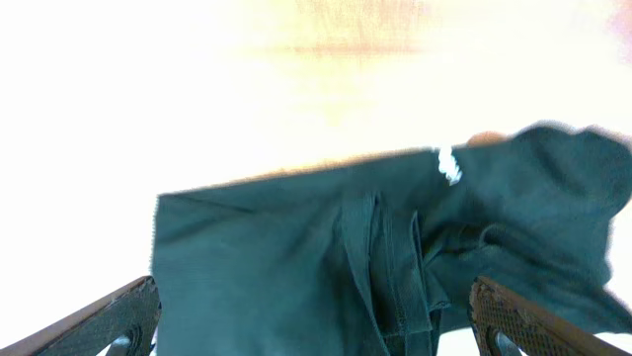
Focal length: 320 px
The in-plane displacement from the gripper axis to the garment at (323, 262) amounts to 6 mm to the right and 96 mm down.
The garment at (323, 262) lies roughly 157 mm from the fingertips.
